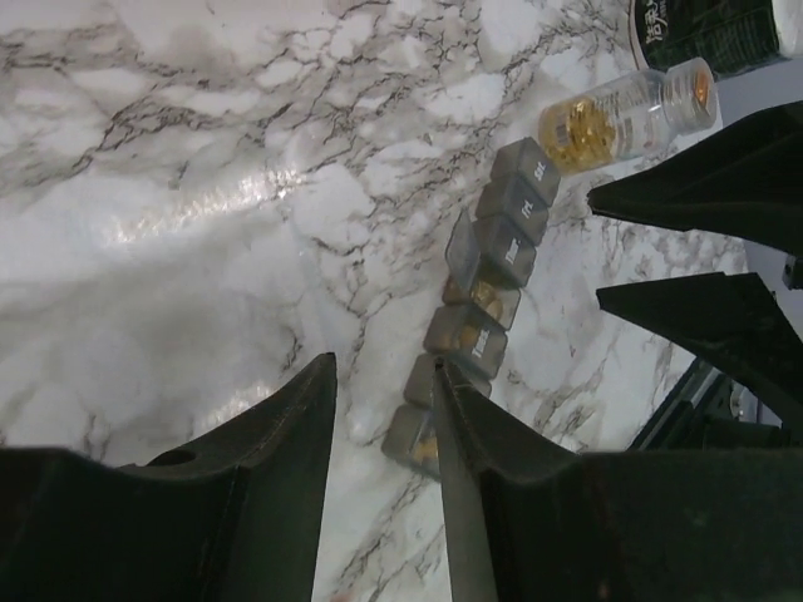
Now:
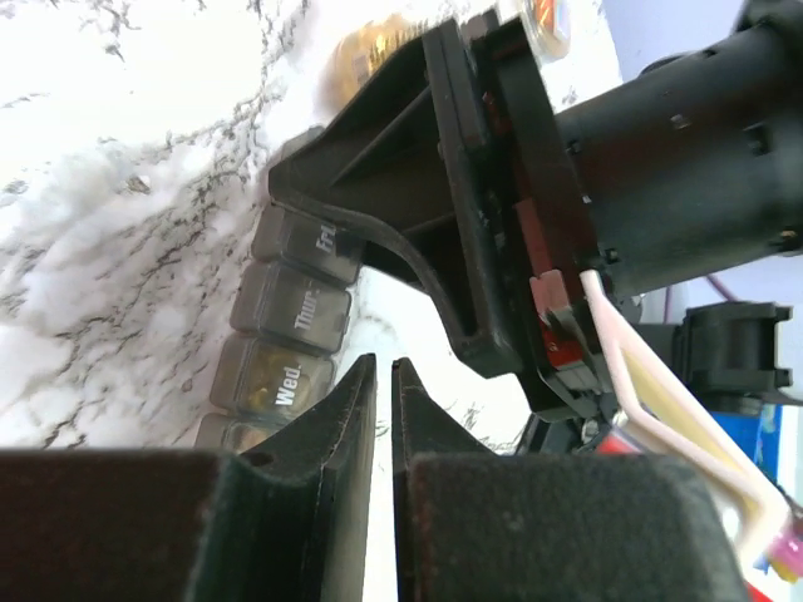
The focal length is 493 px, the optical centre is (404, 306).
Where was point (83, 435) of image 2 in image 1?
[363, 260]
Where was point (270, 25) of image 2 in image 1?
[510, 84]
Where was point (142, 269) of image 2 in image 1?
[416, 184]
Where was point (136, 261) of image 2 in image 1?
[414, 178]
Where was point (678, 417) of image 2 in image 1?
moved
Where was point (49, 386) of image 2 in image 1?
[358, 222]
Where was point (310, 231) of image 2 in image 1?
[516, 197]
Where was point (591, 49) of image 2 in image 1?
hidden
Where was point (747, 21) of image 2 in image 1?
moved
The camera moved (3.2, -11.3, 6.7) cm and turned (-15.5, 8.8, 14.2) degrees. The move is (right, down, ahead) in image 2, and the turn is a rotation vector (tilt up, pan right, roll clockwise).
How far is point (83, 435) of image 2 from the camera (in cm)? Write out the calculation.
Match in image 1: (363, 260)
Lens distortion: small
With the camera's turn undone = (363, 260) rotated by (15.5, -8.8, -14.2) degrees = (252, 139)
Disparity in y = 139 − 435 = -296 px
Pixels from centre = 139 − 306 = -167 px
Depth = (focal length × move down − pixels from centre × move ahead) ÷ disparity = (493 × (-11.3) − (-167) × 6.7) ÷ (-296) = (-5570.9 − (-1118.9)) ÷ (-296) = -4452 ÷ (-296) = 15.0 cm
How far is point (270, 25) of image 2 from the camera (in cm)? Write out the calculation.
Match in image 1: (510, 84)
Lens distortion: small
With the camera's turn undone = (510, 84) rotated by (15.5, -8.8, -14.2) degrees = (360, -112)
Disparity in y = -112 − 25 = -137 px
Pixels from centre = -112 − 306 = -418 px
Depth = (focal length × move down − pixels from centre × move ahead) ÷ disparity = (493 × (-11.3) − (-418) × 6.7) ÷ (-137) = (-5570.9 − (-2800.6)) ÷ (-137) = -2770.3 ÷ (-137) = 20.2 cm
